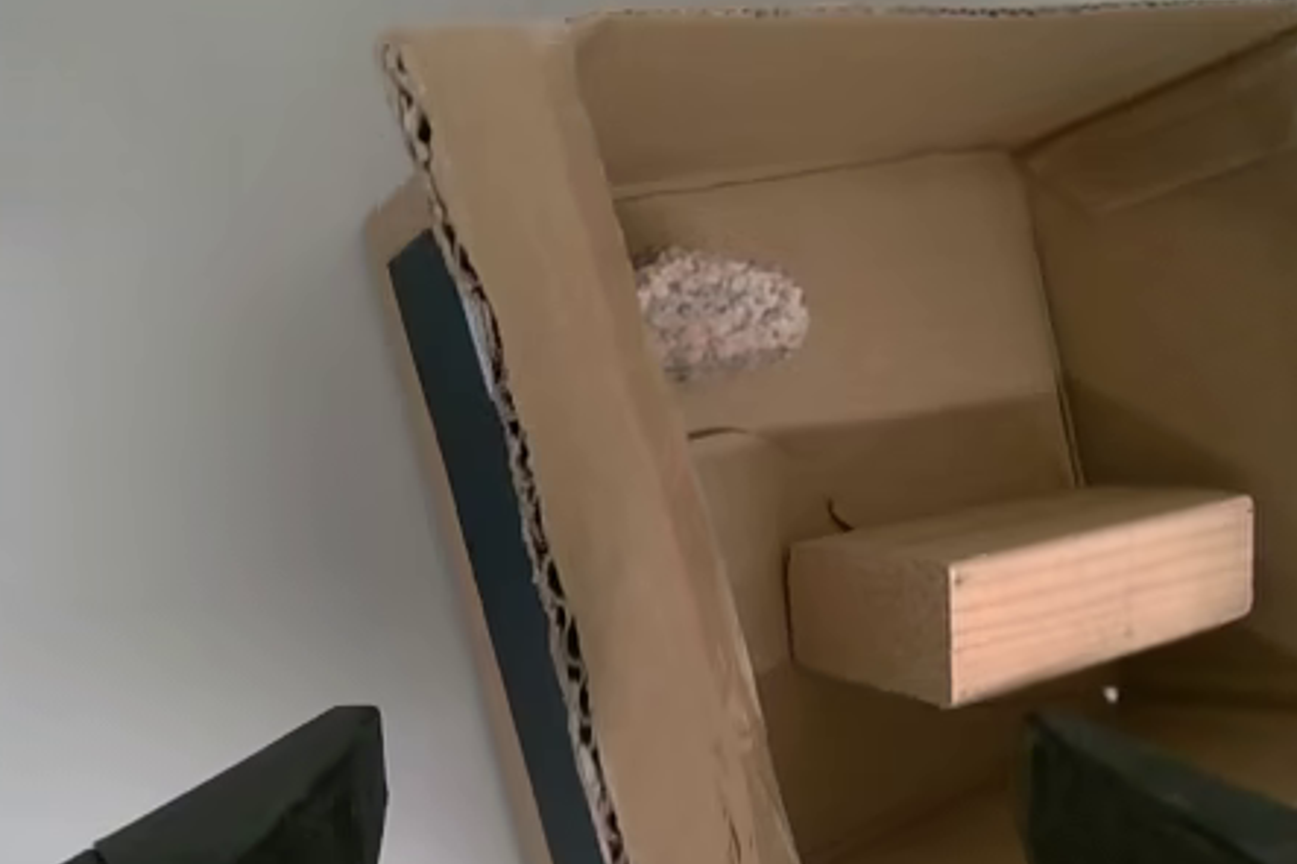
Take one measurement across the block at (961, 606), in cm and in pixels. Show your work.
True size ≈ 13.4 cm
Opposite edges: (794, 638), (1252, 553)
Size in pixels = √((1252 - 794)² + (638 - 553)²) = 466 px
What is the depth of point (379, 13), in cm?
28.2
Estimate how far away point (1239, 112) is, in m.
0.315
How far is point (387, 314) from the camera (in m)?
0.279
